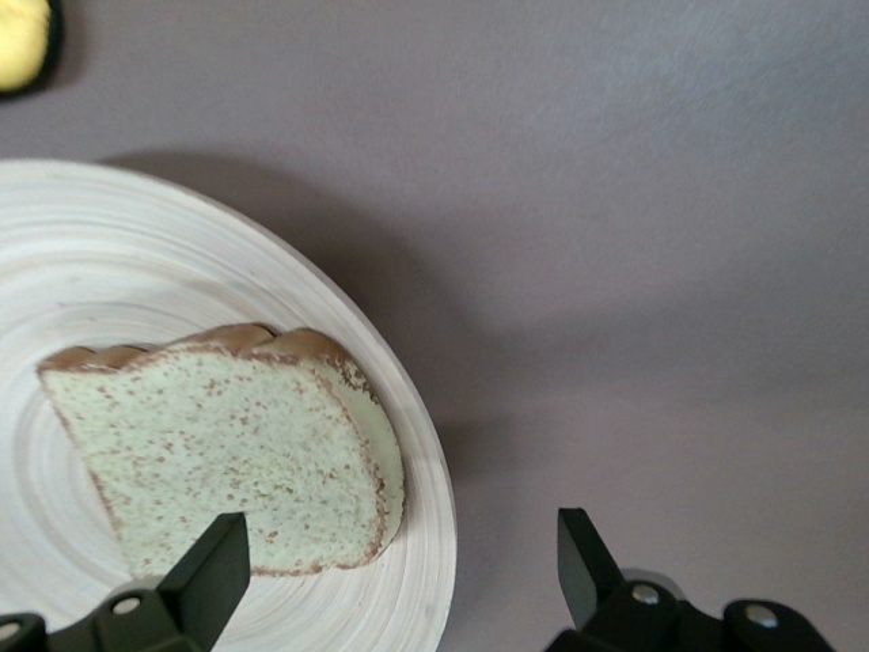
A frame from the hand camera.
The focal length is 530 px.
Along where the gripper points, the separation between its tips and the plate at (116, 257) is 5.1cm.
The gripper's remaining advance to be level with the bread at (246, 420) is 4.3cm.
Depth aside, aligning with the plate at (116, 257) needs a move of 11.4cm to the left and 8.2cm up.
